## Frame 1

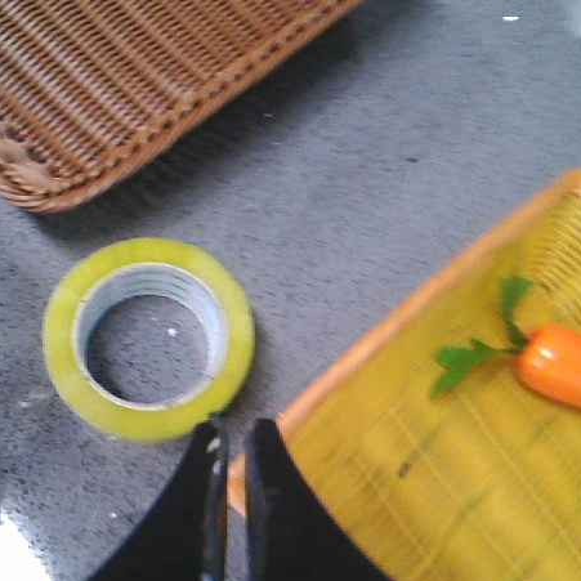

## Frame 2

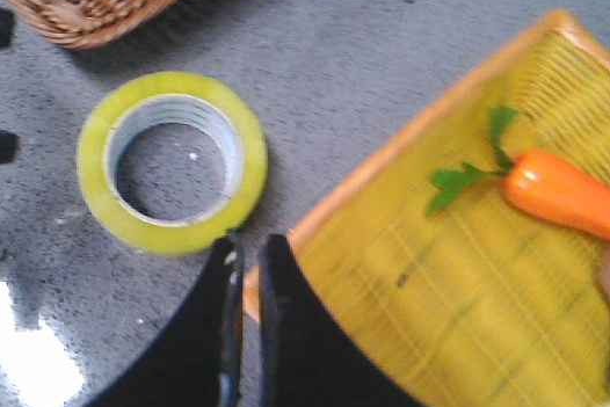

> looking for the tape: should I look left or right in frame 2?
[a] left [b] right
[a]
